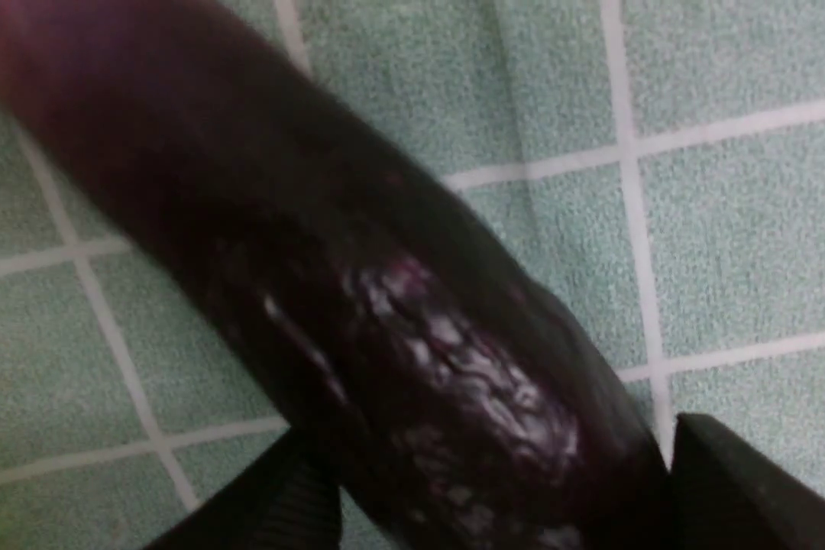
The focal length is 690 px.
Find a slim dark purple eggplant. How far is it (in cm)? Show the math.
Position in the image: (418, 356)
Opposite edges: (234, 351), (431, 176)
Size in pixels = √((431 - 234)² + (351 - 176)²) = 264 px
Real size ≈ 3.4 cm
Depth = focal length × real size / size in pixels = 690 × 3.4 / 264 = 8.9 cm
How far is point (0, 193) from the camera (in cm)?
10.8
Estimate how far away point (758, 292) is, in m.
0.110
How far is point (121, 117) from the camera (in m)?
0.086
